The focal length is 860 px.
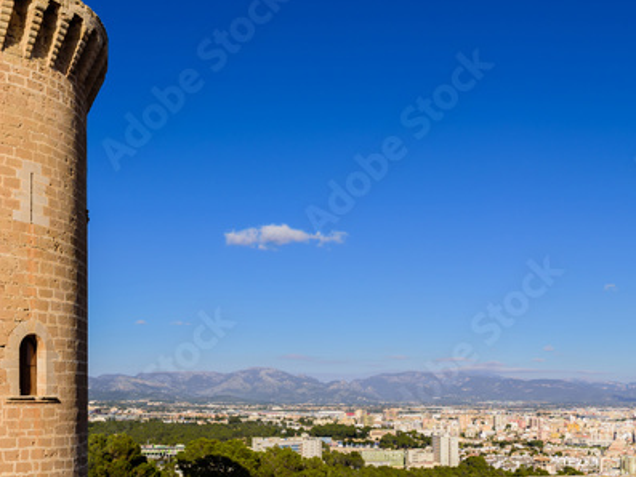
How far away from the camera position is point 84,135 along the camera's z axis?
50.6ft

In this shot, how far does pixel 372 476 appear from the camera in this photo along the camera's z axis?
36.6m

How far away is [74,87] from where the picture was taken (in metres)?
14.9

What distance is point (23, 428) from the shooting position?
43.4 ft

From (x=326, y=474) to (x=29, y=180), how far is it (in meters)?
25.7

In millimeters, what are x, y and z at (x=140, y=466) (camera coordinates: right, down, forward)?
(-7137, 9141, 33754)

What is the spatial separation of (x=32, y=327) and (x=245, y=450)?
26755mm

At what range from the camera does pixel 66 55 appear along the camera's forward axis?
47.8 feet

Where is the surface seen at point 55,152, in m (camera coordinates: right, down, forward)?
(-4.39, -1.41, 14.29)

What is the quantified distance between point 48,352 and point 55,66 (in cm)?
477

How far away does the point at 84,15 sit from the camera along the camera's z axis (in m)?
14.6

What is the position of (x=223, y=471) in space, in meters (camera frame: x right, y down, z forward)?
(-3.92, 9.60, 34.81)

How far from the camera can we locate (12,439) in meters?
13.1

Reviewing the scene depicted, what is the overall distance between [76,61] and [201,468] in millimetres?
24057

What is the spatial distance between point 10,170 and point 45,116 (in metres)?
1.20

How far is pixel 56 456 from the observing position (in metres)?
13.7

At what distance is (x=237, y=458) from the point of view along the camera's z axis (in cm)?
3625

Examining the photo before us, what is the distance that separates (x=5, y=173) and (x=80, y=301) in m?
2.61
